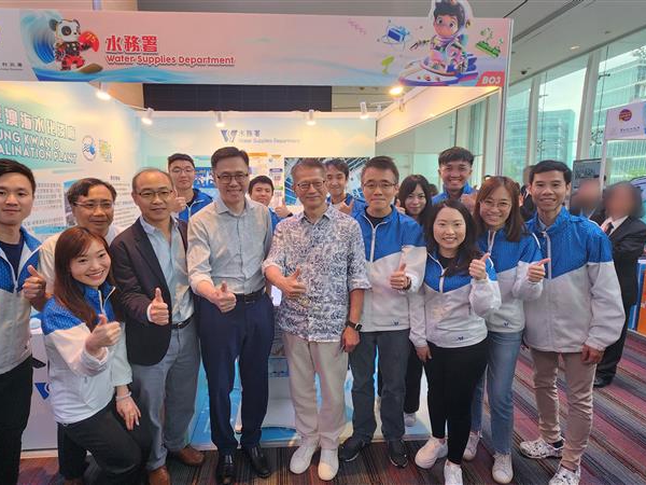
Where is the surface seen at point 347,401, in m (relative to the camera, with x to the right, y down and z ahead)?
(0.17, 1.16, 2.82)

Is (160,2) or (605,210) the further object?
(160,2)

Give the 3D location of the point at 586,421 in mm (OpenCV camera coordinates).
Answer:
(1286, 883, 1986)

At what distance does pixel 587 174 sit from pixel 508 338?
5.67 m

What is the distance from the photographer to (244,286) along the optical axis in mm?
1926

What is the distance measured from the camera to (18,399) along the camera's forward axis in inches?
62.6

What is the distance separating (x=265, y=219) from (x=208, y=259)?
1.28ft

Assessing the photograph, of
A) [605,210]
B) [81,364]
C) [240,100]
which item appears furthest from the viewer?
[240,100]

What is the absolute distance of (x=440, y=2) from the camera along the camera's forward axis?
98.1 inches

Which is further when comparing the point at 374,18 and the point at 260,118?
the point at 260,118

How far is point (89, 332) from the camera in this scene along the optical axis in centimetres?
142

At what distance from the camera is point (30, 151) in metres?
3.00

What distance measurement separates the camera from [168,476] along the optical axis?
6.41ft

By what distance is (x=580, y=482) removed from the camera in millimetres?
2165

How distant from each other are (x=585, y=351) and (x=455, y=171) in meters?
1.34

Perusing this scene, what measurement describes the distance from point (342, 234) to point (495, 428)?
136 centimetres

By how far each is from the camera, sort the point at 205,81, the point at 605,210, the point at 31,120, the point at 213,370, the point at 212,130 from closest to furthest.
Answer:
1. the point at 213,370
2. the point at 205,81
3. the point at 31,120
4. the point at 605,210
5. the point at 212,130

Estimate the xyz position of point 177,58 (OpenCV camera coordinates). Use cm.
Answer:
(-92, -115, 235)

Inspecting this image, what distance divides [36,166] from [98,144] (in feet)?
3.79

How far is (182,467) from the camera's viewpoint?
2149 mm

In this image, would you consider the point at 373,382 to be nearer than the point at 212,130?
Yes

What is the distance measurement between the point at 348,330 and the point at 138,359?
3.37ft

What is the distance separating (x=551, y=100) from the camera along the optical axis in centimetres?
892
